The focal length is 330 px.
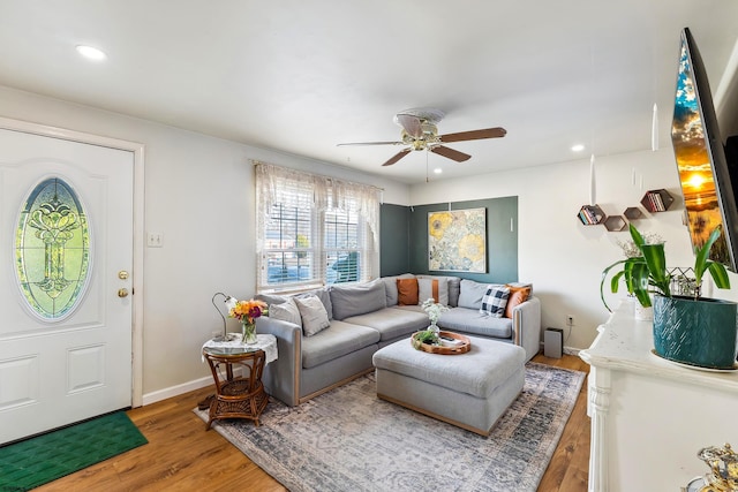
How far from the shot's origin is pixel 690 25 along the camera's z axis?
5.29 feet

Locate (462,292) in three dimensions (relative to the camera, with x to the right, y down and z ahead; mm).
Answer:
(1377, 676, 4770)

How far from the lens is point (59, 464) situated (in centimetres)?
205

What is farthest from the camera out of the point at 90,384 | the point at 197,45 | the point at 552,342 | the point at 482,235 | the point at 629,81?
the point at 482,235

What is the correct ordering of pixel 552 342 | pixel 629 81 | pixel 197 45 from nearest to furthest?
1. pixel 197 45
2. pixel 629 81
3. pixel 552 342

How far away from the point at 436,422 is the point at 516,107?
2.53 m

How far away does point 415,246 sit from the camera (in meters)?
5.72

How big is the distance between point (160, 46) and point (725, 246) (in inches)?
109

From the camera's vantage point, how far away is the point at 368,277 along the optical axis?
5.05 metres

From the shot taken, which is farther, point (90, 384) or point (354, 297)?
point (354, 297)

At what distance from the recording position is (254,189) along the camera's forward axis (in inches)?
141

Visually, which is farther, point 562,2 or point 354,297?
point 354,297

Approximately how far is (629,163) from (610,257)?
1.11m

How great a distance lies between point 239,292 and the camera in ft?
11.4

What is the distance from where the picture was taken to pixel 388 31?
1.66 m

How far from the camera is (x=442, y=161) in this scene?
13.8 ft

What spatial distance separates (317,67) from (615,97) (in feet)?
6.98

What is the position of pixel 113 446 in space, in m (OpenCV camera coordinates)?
(-1.76, 1.38, 2.24)

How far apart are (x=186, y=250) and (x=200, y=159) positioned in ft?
2.95

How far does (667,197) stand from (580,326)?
1730 mm

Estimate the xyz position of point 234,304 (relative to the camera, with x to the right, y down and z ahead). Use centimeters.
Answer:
(-112, 49, 271)

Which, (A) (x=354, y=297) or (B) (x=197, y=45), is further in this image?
(A) (x=354, y=297)

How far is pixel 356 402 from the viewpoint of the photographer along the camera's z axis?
2846 millimetres
